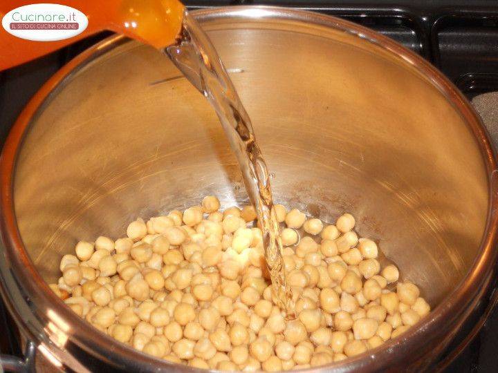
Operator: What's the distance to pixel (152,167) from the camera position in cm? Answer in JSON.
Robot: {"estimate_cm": 58.2}
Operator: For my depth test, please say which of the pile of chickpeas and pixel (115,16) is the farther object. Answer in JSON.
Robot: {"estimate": "pile of chickpeas"}
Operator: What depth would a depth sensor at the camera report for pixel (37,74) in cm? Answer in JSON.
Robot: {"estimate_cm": 57.2}
